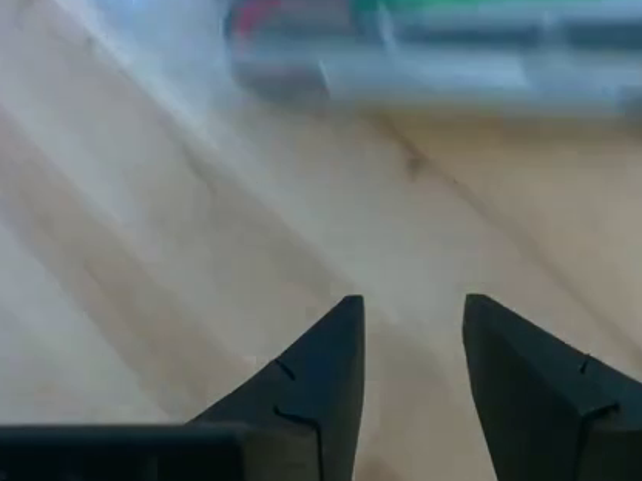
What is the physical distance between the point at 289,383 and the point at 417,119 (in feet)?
0.376

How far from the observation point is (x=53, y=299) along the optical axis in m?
0.188

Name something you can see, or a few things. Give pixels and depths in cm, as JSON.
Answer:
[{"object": "box", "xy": [505, 31], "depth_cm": 15.4}]

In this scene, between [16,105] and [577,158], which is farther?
[16,105]

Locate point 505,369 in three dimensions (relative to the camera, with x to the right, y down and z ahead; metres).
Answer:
(0.030, 0.021, 0.079)

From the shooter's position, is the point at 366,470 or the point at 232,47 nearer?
the point at 366,470

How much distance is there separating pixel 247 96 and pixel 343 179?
4.7cm

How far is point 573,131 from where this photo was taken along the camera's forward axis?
0.473ft

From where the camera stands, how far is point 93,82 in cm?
20.0

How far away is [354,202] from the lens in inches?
6.34

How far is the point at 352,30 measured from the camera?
167mm

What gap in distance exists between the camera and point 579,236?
13.9 centimetres

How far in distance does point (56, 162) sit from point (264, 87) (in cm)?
8.5

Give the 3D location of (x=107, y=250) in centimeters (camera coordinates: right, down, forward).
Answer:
(-7.4, 0.4, 18.5)

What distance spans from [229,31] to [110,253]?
0.089m

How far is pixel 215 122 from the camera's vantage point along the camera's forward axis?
0.595 feet

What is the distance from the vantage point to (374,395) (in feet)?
0.488

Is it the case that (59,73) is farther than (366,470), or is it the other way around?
(59,73)
